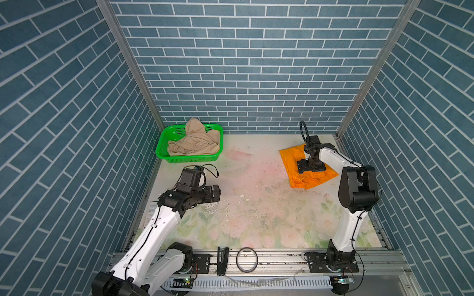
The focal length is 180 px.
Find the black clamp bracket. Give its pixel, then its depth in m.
(223, 252), 0.762 m
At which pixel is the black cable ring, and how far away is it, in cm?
(245, 248), 78.2 cm
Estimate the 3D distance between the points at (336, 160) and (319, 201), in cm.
38.5
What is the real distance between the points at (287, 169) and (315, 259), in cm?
45.6
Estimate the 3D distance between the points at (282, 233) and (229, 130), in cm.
73.9
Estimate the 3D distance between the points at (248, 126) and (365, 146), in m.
0.704
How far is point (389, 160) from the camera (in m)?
0.847
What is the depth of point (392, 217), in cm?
81.9
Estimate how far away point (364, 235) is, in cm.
82.8
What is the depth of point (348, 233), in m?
0.604
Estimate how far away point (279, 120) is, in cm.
120.2
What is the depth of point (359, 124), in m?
1.077
